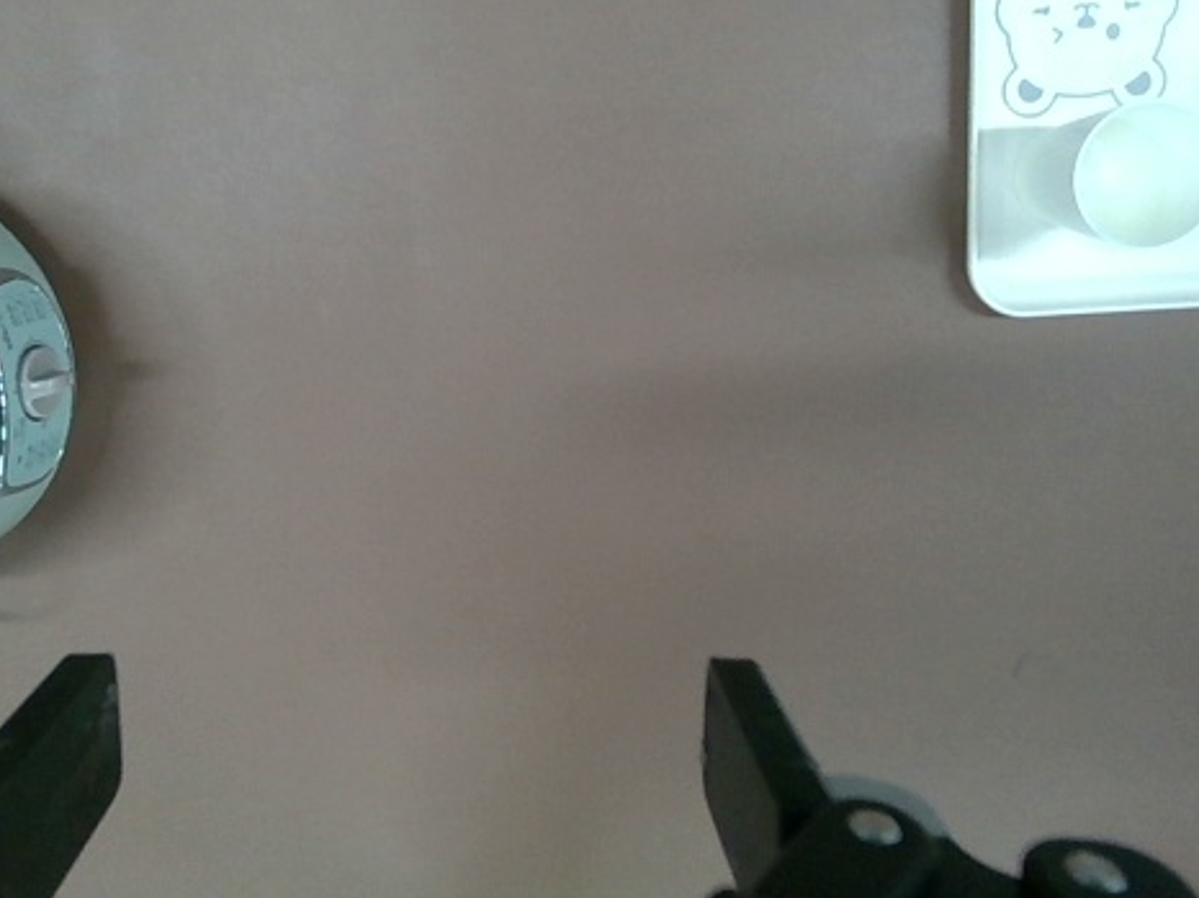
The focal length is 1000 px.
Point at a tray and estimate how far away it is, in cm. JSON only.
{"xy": [1084, 286], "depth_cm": 58.9}
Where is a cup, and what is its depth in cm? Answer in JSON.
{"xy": [1148, 176], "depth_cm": 50.1}
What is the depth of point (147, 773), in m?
0.669
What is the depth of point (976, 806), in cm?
65.0
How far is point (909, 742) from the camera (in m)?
0.645
